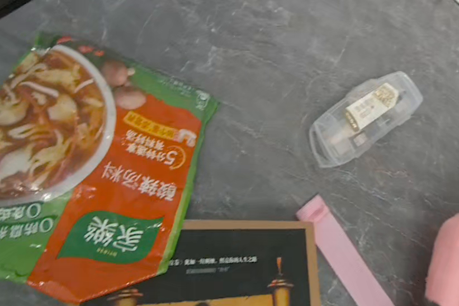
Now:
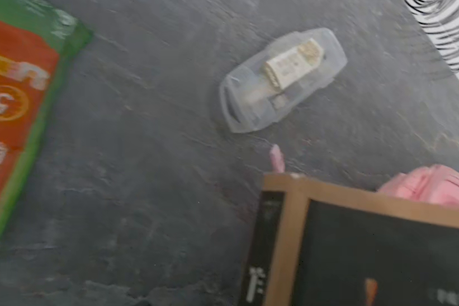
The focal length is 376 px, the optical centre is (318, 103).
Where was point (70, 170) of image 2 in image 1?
[207, 198]
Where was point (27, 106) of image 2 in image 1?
[185, 157]
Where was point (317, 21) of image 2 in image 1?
[394, 66]
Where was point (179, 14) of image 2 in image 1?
[277, 78]
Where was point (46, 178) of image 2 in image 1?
[193, 203]
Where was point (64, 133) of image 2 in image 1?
[203, 172]
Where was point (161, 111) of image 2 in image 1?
[266, 153]
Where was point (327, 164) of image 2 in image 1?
[409, 193]
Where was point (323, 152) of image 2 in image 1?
[404, 182]
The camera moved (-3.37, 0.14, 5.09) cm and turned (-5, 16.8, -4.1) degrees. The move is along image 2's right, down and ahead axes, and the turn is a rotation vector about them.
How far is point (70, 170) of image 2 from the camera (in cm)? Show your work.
Same point in image 1: (207, 198)
Lens distortion: small, but non-square pixels can throw off triangulation
Depth ≈ 18.0 cm
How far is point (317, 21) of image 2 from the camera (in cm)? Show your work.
Same point in image 1: (394, 66)
Lens distortion: small, but non-square pixels can throw off triangulation
Depth ≈ 36.2 cm
